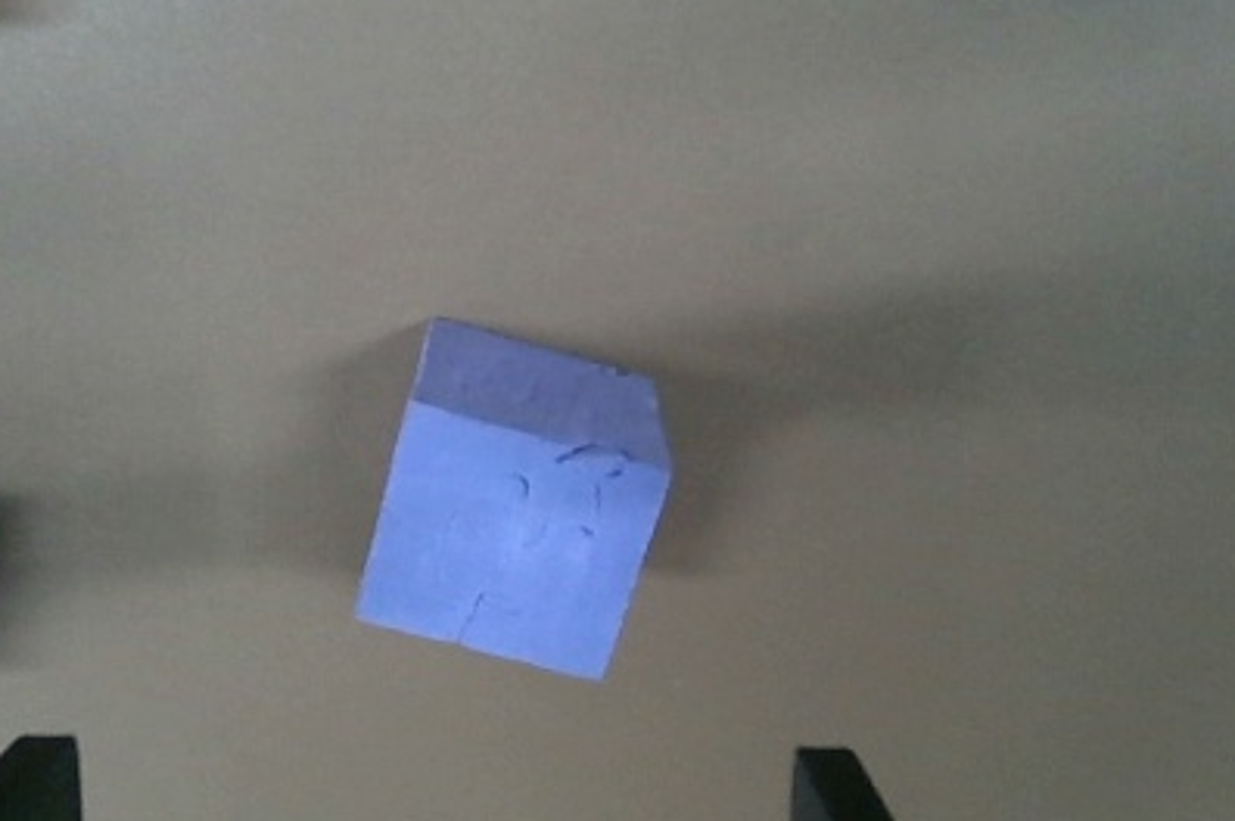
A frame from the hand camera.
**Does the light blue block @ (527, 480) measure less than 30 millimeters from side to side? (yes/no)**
No

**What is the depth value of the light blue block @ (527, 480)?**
~272 millimeters

